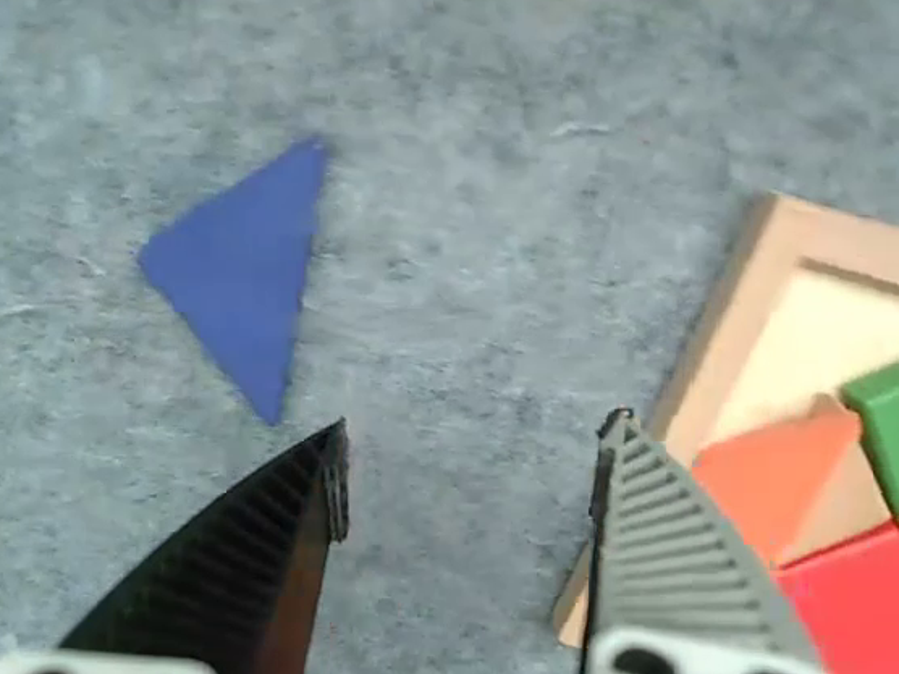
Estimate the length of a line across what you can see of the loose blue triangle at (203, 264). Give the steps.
Actual size: about 3.3 cm
Edges: (141, 253), (305, 282)
Size in the image = sqrt((305 - 141)^2 + (282 - 253)^2) = 167 px
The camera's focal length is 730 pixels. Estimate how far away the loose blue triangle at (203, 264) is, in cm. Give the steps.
Distance = focal length * actual size / size in the image = 730 * 3.3 / 167 = 14.4 cm
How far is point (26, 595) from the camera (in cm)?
19.8
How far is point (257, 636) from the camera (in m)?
0.086
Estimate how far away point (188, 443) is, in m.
0.176
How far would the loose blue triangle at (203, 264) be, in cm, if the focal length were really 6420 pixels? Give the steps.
Distance = focal length * actual size / size in the image = 6420 * 3.3 / 167 = 126.9 cm
